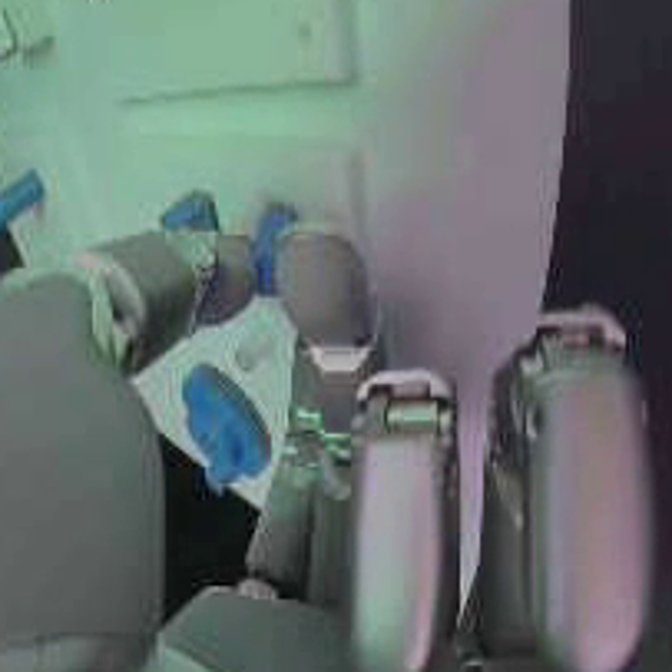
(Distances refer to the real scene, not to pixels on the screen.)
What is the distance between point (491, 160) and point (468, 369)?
0.183 ft

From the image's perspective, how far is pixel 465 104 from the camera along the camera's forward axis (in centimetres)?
10.6

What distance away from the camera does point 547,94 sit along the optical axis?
3.74 inches

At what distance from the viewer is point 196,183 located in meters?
0.163

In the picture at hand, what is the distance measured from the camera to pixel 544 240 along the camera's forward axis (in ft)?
0.369

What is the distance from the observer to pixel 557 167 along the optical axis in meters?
0.103

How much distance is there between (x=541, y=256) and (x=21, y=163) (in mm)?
308

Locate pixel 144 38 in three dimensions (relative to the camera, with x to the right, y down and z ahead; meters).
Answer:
(-0.064, -0.086, 0.135)

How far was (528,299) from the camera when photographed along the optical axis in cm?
12.3

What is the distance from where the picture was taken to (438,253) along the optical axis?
0.130 metres

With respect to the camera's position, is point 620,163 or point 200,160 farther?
point 200,160

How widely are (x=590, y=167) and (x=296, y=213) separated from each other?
0.290 ft

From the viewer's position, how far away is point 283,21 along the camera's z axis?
11.0cm

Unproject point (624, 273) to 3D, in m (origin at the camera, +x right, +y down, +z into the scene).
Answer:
(0.077, -0.013, 0.108)

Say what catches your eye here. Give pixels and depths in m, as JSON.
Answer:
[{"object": "small blue peg", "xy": [220, 422], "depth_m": 0.246}]

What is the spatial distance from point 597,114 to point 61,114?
0.755 feet

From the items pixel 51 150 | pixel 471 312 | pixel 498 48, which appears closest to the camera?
pixel 498 48

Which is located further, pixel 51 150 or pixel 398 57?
pixel 51 150
